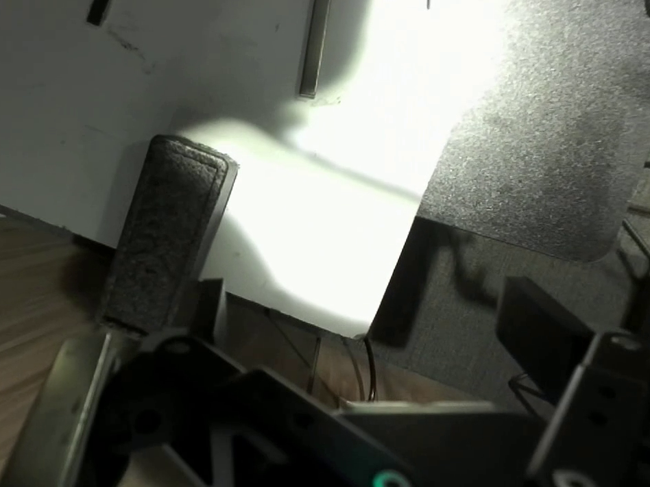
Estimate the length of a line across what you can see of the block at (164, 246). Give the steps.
Actual size ≈ 12.4 cm
Opposite edges: (137, 337), (197, 143)
Apparent size = √((197 - 137)² + (337 - 143)²) = 203 px
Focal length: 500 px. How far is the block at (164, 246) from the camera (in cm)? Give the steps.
Depth = focal length × actual size / apparent size = 500 × 12.4 / 203 = 30.5 cm
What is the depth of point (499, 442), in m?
0.088
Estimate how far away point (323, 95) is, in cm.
31.0
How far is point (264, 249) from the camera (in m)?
0.327
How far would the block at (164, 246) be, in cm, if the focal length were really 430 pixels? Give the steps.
Depth = focal length × actual size / apparent size = 430 × 12.4 / 203 = 26.3 cm
